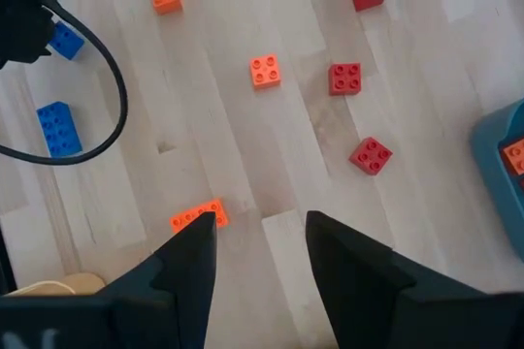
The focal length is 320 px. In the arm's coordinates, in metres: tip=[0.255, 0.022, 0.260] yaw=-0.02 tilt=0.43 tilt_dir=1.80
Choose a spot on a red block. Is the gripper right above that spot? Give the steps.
Red block: at (370, 158)
Where the gripper would land: (263, 200)
Error right in the picture ≈ 0.121 m
Error up in the picture ≈ 0.048 m
Picture right, in the arm's axes = (cos(yaw), sin(yaw)) = (cos(-0.02), sin(-0.02)) = (1.000, -0.020)
Picture up, in the arm's axes = (-sin(yaw), cos(yaw)) = (0.020, 1.000)
Move = error right × picture right + error up × picture up = 0.121 × (1.000, -0.020) + 0.048 × (0.020, 1.000) = (0.122, 0.046) m
New position = tip + move = (0.255, 0.022) + (0.122, 0.046) = (0.377, 0.068) m
Distance to move = √(0.122² + 0.046²) = 0.130 m
Lined up (within 0.02 m)? 0.130 ≥ 0.02, so no
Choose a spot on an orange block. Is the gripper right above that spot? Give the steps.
Orange block: at (264, 64)
Where the gripper would land: (263, 200)
Error right in the picture ≈ 0.002 m
Error up in the picture ≈ 0.158 m
Picture right, in the arm's axes = (cos(yaw), sin(yaw)) = (cos(-0.02), sin(-0.02)) = (1.000, -0.020)
Picture up, in the arm's axes = (-sin(yaw), cos(yaw)) = (0.020, 1.000)
Move = error right × picture right + error up × picture up = 0.002 × (1.000, -0.020) + 0.158 × (0.020, 1.000) = (0.005, 0.158) m
New position = tip + move = (0.255, 0.022) + (0.005, 0.158) = (0.260, 0.180) m
Distance to move = √(0.005² + 0.158²) = 0.158 m
Lined up (within 0.02 m)? 0.158 ≥ 0.02, so no
